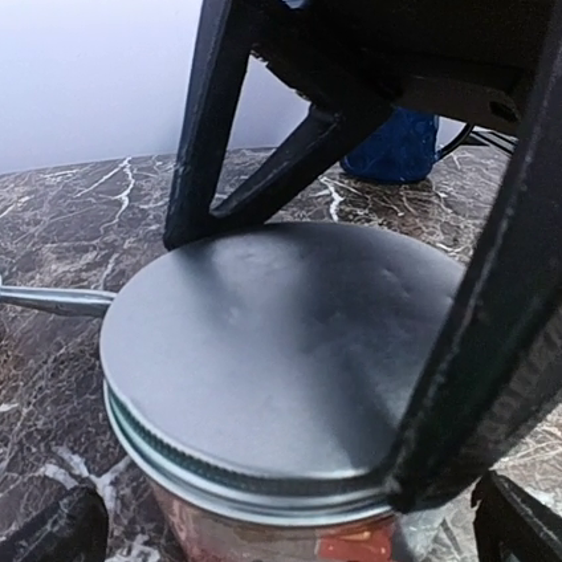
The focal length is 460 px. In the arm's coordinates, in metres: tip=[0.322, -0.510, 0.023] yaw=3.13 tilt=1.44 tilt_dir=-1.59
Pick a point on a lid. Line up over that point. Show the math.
Lid: pixel (263, 353)
Going straight down, the gripper lands at: (292, 513)
Offset right in the image ≈ -0.004 m
Offset up in the image ≈ 0.010 m
Image right, in the arm's axes = (cos(yaw), sin(yaw)) = (cos(3.13), sin(3.13)) = (-1.000, 0.012)
Image up, in the arm's axes = (-sin(yaw), cos(yaw)) = (-0.012, -1.000)
Move = offset right · image right + offset up · image up = -0.004 · (-1.000, 0.012) + 0.010 · (-0.012, -1.000) = (0.004, -0.010) m
New position = tip + move = (0.322, -0.510) + (0.004, -0.010) = (0.326, -0.520) m
Distance to move = √(0.004² + (-0.010)²) = 0.011 m
Already lined up (within 0.02 m)? 0.011 < 0.02, so yes
